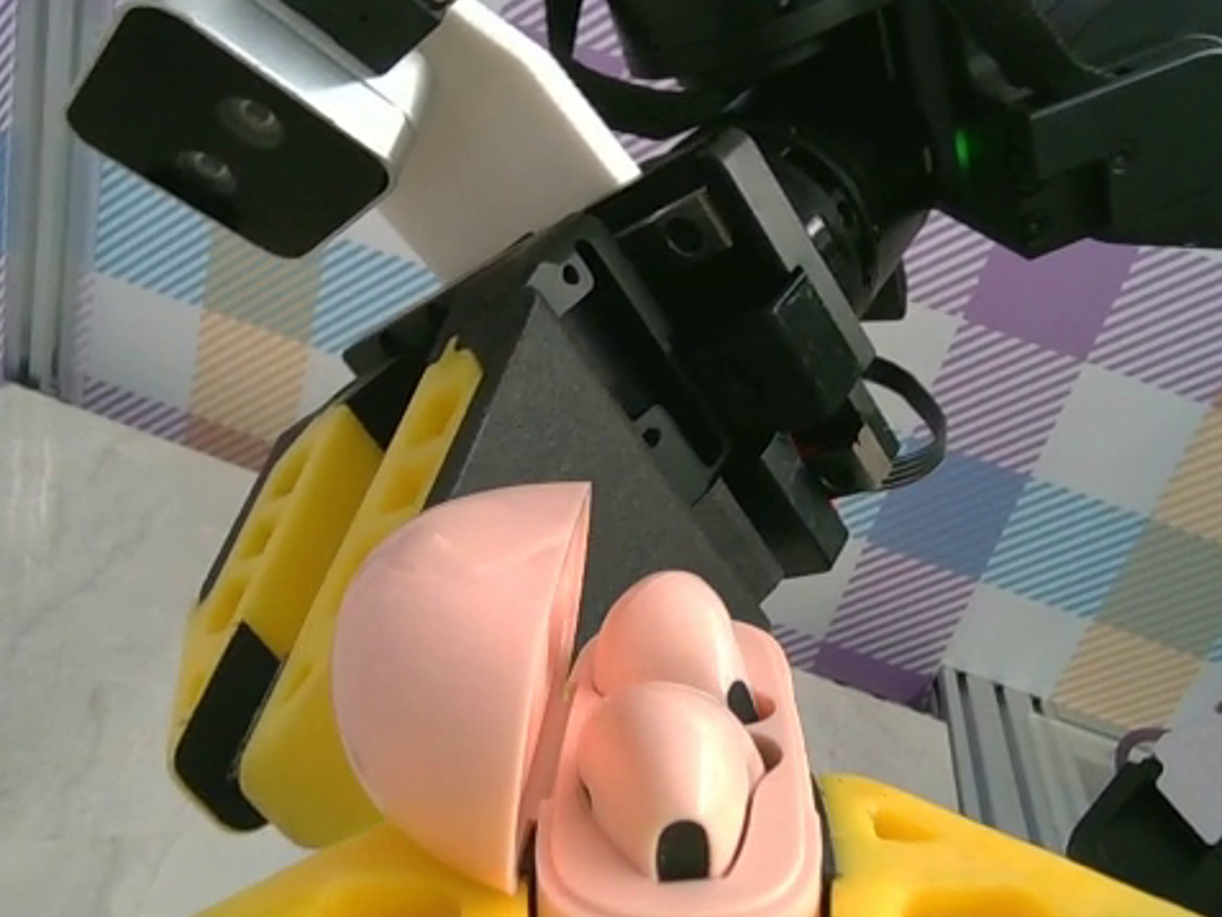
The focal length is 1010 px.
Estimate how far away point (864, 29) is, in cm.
22.1
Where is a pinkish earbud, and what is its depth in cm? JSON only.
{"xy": [672, 769], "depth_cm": 6.4}
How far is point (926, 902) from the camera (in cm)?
6.6
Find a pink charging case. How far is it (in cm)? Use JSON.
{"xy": [482, 738], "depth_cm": 6.3}
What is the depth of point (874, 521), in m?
0.731
